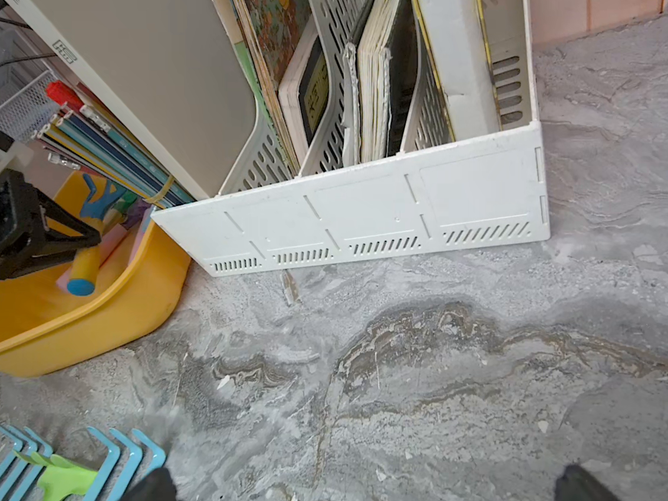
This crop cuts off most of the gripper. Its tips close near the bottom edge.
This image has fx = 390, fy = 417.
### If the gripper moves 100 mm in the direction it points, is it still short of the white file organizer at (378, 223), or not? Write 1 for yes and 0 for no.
1

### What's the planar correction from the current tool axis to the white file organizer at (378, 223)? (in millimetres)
Move 4 mm to the right and 23 mm down.

